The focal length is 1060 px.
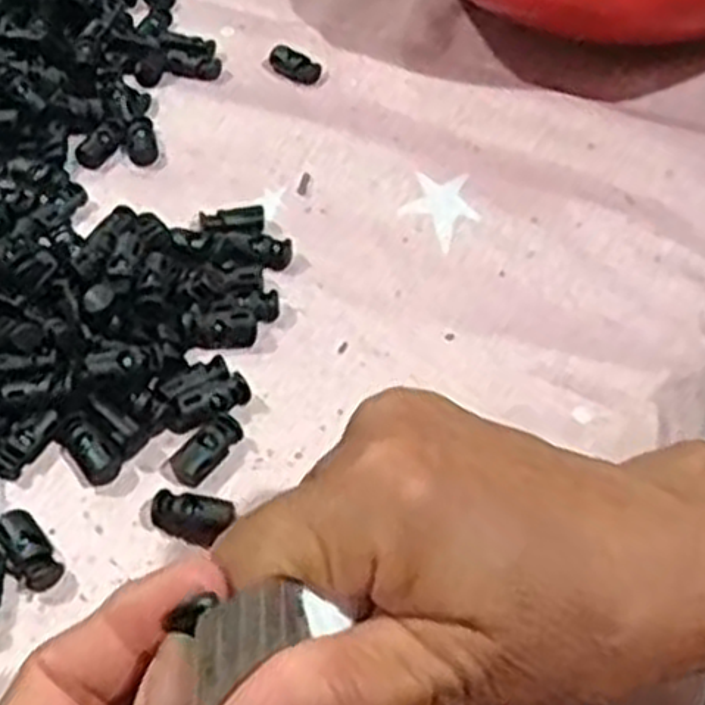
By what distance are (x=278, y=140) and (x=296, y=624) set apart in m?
0.28

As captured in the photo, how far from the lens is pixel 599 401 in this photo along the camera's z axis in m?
0.39

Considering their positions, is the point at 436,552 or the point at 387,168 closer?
the point at 436,552

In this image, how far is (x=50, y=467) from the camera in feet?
1.21

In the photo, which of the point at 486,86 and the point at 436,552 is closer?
the point at 436,552

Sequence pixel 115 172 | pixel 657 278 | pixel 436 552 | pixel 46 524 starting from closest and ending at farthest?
pixel 436 552 → pixel 46 524 → pixel 657 278 → pixel 115 172

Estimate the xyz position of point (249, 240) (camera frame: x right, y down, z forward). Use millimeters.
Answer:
(-42, -46, 429)

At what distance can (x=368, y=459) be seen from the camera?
0.792 feet

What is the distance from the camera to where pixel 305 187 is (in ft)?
1.49

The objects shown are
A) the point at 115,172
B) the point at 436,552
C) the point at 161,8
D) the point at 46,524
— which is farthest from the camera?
the point at 161,8

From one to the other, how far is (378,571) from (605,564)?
0.169 ft

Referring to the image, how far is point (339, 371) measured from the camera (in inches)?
15.58

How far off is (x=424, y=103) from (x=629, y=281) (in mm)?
128

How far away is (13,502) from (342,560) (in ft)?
0.55

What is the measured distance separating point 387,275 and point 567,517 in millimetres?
187

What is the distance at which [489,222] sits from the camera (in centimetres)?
43.7

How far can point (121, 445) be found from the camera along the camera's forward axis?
14.37 inches

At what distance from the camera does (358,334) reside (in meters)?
0.41

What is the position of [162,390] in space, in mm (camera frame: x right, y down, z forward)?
(-69, 14, 380)

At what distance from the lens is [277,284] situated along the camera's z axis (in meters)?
0.42

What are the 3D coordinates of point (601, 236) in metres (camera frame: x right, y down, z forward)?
(0.096, -0.047, 0.431)

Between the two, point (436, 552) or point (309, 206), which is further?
point (309, 206)

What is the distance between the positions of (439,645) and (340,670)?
23 mm
